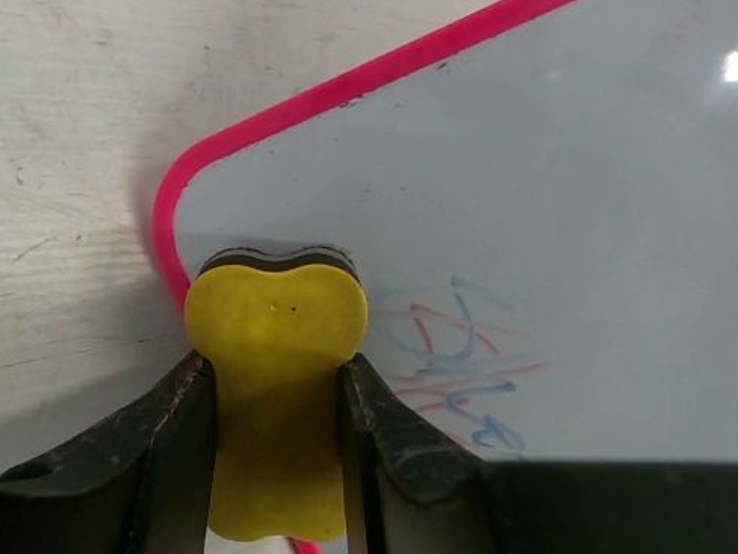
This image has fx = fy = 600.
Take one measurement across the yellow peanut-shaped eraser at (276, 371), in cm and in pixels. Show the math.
Physical size ≈ 6.7 cm
Endpoints: (276, 258), (276, 535)
Apparent size = 535 - 258 = 277 px
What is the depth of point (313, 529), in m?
0.144
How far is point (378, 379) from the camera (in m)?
0.123
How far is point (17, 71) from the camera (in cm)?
13.9
